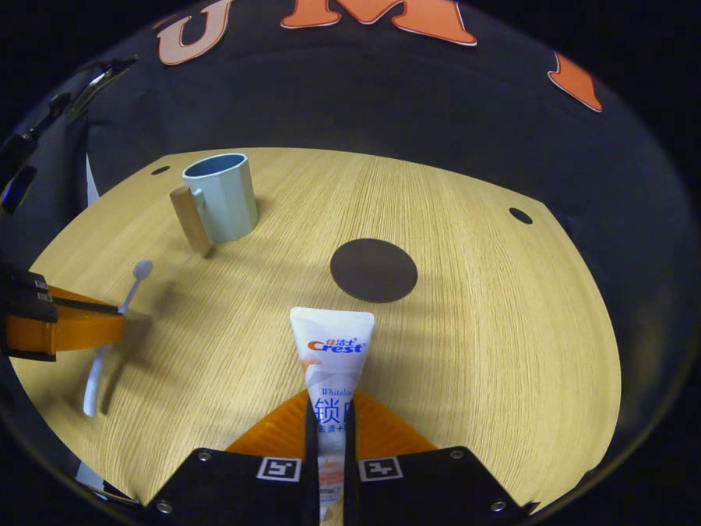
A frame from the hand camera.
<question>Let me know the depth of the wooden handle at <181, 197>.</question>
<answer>about 0.177 metres</answer>
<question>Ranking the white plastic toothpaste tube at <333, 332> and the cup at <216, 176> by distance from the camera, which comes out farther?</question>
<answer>the cup</answer>
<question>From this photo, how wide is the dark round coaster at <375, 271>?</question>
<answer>about 0.088 metres</answer>
